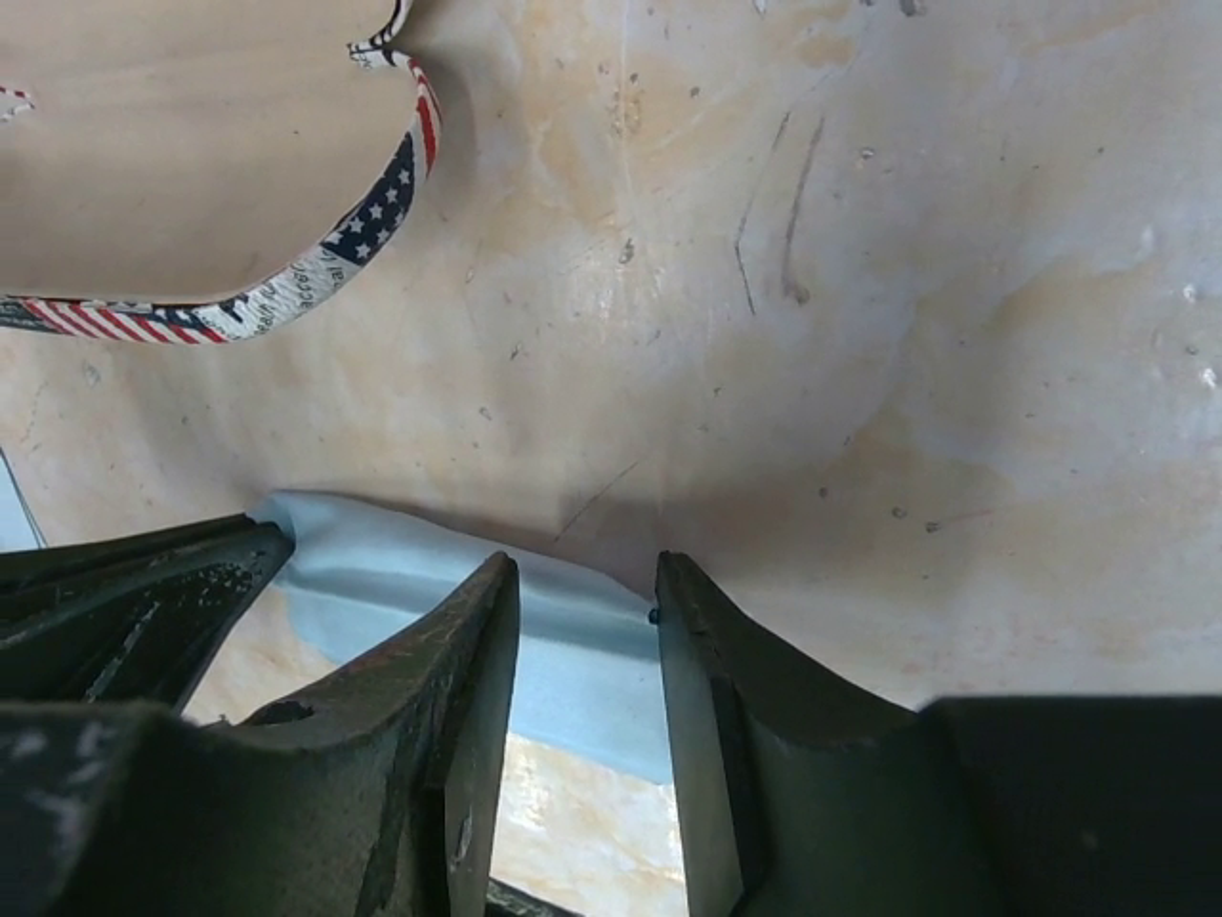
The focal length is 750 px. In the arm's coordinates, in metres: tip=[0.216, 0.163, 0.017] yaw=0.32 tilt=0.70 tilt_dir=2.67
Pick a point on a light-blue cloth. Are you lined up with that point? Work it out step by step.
Light-blue cloth: pixel (371, 568)
Going straight down, the gripper lands at: (617, 545)
Error right in the picture ≈ -0.070 m
Error up in the picture ≈ -0.025 m
Picture right, in the arm's axes = (cos(yaw), sin(yaw)) = (cos(0.32), sin(0.32)) = (0.949, 0.315)
Picture up, in the arm's axes = (-sin(yaw), cos(yaw)) = (-0.315, 0.949)
Move = error right × picture right + error up × picture up = -0.070 × (0.949, 0.315) + (-0.025) × (-0.315, 0.949) = (-0.059, -0.046) m
Goal = tip + move = (0.216, 0.163) + (-0.059, -0.046) = (0.157, 0.117) m
Length of the move = √((-0.059)² + (-0.046)²) = 0.075 m
Lined up (within 0.02 m)? 0.075 ≥ 0.02, so no
